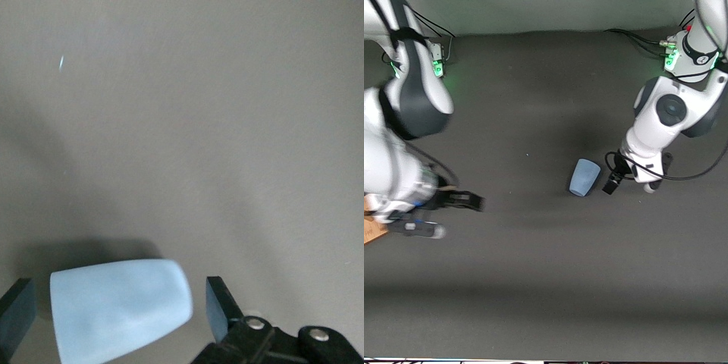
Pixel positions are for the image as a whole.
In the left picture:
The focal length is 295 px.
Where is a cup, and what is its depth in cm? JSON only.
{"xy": [120, 306], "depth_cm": 20.4}
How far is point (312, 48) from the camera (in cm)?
25.3
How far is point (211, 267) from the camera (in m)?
0.297
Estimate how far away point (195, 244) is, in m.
0.286
